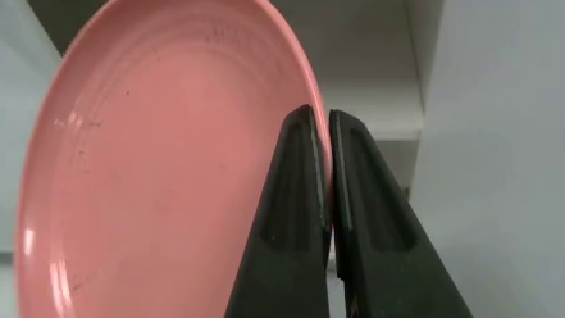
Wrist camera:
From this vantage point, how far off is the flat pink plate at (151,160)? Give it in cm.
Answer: 19
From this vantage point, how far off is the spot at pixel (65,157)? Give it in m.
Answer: 0.21
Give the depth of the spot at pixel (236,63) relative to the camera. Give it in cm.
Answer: 16
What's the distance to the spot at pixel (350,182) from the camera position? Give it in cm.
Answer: 10
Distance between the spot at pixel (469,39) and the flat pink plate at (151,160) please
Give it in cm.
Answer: 25
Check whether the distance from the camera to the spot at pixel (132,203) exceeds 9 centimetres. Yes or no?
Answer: Yes.
